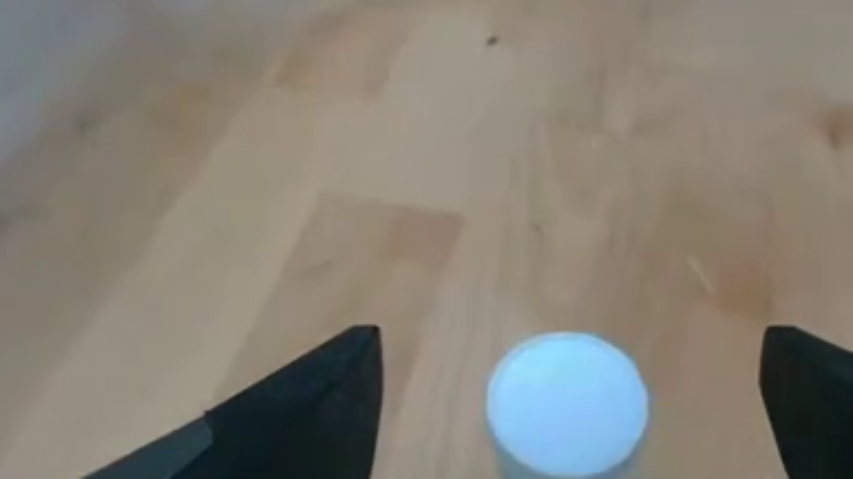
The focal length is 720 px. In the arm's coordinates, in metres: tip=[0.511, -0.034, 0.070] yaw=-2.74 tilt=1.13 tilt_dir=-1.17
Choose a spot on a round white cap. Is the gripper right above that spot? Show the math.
Round white cap: pixel (564, 449)
Where the gripper would land: (563, 392)
Error right in the picture ~ 0.001 m
Error up in the picture ~ -0.009 m
Picture right, in the arm's axes = (cos(yaw), sin(yaw)) = (cos(-2.74), sin(-2.74)) = (-0.920, -0.391)
Picture up, in the arm's axes = (-sin(yaw), cos(yaw)) = (0.391, -0.920)
Move = error right * picture right + error up * picture up = 0.001 * (-0.920, -0.391) + (-0.009) * (0.391, -0.920) = (-0.004, 0.008) m
Target = tip + move = (0.511, -0.034) + (-0.004, 0.008) = (0.507, -0.026) m
Length of the move = sqrt((-0.004)**2 + 0.008**2) = 0.009 m
Lined up (within 0.02 m)? 0.009 < 0.02, so yes
